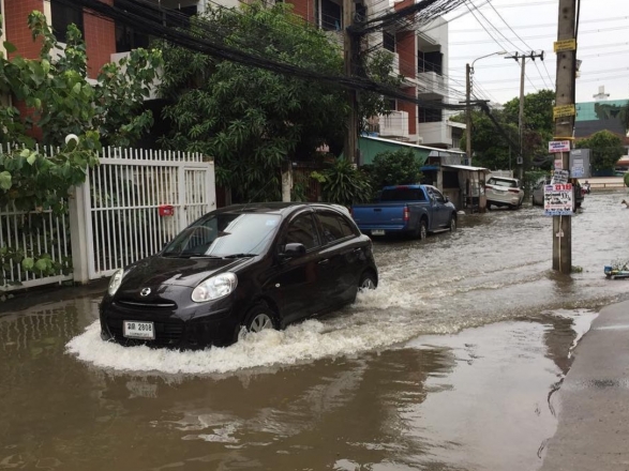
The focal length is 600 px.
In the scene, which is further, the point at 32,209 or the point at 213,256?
the point at 32,209

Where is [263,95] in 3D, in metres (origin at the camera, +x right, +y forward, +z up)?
(-1.30, 15.19, 3.54)

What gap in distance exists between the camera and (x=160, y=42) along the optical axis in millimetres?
16199

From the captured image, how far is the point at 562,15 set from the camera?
32.7 feet

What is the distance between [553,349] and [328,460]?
3252 millimetres

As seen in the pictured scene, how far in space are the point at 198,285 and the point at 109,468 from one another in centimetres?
213

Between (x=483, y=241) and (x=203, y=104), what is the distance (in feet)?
27.4

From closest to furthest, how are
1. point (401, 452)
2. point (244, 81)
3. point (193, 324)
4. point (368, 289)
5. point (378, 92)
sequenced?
point (401, 452) → point (193, 324) → point (368, 289) → point (244, 81) → point (378, 92)

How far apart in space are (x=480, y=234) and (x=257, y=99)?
317 inches

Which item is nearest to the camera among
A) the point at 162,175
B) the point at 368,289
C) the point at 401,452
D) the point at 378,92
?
the point at 401,452

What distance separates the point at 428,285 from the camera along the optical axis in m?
9.84

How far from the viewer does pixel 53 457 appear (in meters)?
3.71

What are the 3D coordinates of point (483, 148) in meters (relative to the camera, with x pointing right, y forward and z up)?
(13.31, 47.53, 6.87)

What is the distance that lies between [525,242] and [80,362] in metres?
12.8

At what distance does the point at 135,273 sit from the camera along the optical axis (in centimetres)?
602

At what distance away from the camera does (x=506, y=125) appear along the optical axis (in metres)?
46.7

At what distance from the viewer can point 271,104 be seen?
50.2ft

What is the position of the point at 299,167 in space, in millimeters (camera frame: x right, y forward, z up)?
(-430, 17198, 1948)

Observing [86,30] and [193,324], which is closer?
[193,324]

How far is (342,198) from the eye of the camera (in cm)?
1785

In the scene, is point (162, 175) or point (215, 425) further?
point (162, 175)

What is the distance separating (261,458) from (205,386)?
4.45 feet

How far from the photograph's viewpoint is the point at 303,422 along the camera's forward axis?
4238 millimetres
